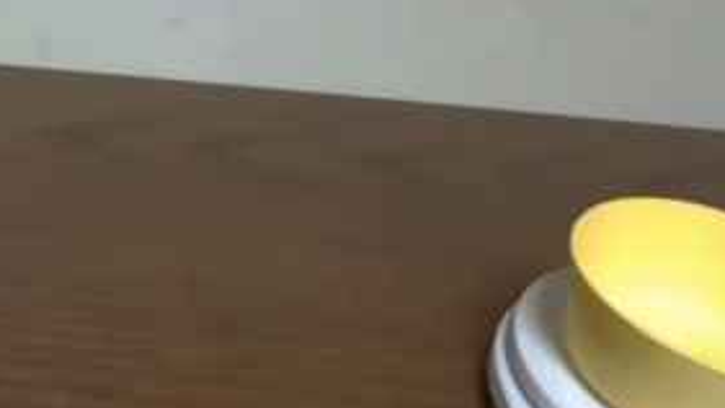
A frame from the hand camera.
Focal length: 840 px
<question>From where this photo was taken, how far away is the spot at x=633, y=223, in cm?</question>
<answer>35.9 cm from the camera.</answer>
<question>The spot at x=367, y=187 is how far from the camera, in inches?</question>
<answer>That's 20.0 in.</answer>
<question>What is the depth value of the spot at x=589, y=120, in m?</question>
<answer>Close to 0.662 m.</answer>
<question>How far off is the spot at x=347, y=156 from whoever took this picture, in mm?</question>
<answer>The camera is 537 mm from the spot at x=347, y=156.</answer>
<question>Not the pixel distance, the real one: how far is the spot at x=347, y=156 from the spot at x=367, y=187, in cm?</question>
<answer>roughly 3.8 cm</answer>
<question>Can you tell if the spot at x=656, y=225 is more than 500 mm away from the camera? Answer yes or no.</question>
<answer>no</answer>
